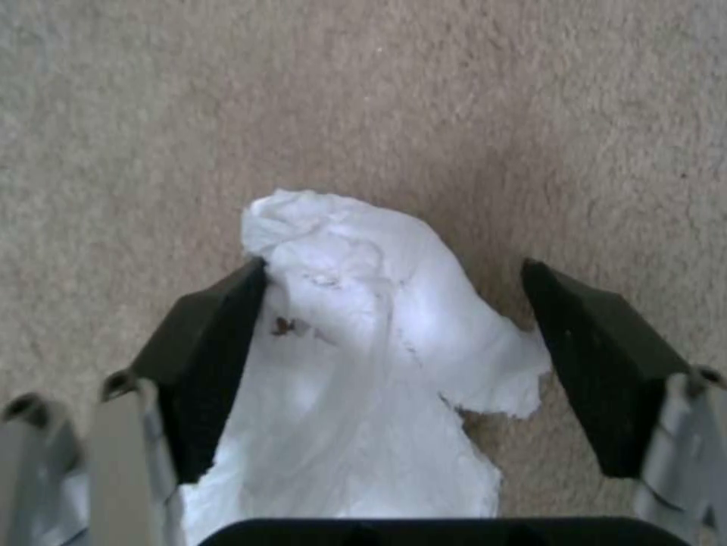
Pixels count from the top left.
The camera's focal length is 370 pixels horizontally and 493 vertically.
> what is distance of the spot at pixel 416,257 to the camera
Measured from the camera, the spot at pixel 416,257 is 12.5 cm away.
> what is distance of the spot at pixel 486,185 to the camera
Measured from the camera, the spot at pixel 486,185 is 12.6 cm away.
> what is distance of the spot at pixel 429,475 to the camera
Measured from the camera, the spot at pixel 429,475 is 12.3 cm away.
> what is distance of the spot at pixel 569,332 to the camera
Measured from the camera, the spot at pixel 569,332 is 10.4 cm away.
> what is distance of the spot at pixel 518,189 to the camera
Measured from the camera, the spot at pixel 518,189 is 12.6 cm away.
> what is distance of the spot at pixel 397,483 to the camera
Measured from the camera, the spot at pixel 397,483 is 12.2 cm away.
